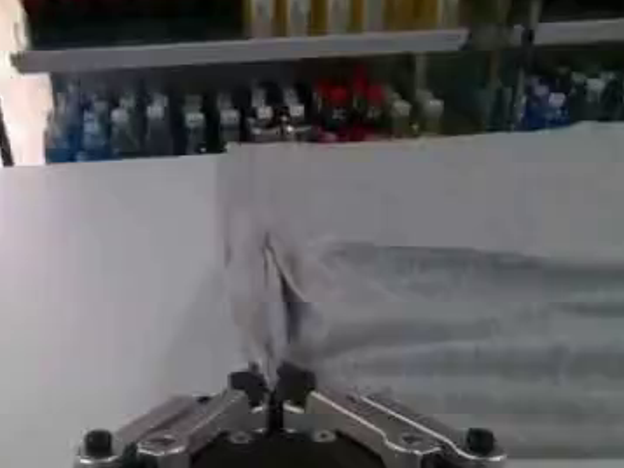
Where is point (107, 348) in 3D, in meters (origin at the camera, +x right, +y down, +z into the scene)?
(-0.090, 0.050, 0.243)

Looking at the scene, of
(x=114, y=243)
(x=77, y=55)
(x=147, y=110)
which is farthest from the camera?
(x=147, y=110)

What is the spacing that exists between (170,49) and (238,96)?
0.252m

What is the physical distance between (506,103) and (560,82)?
0.893ft

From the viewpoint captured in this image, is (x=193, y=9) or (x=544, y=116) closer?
(x=193, y=9)

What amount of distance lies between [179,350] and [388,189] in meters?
0.186

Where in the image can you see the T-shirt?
[549,313]

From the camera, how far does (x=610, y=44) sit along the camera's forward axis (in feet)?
4.854

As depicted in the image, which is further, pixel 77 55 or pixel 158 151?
pixel 158 151

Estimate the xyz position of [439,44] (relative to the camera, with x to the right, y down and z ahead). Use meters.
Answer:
(0.247, -0.375, 1.184)

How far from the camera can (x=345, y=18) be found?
1149 millimetres

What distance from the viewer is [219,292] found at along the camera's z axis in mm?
283

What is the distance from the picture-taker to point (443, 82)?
1327 mm

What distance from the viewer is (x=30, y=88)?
148.9cm

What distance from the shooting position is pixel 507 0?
3.583 feet

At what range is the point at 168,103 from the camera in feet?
4.135

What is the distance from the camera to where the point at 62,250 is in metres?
0.312

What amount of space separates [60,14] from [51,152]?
276mm
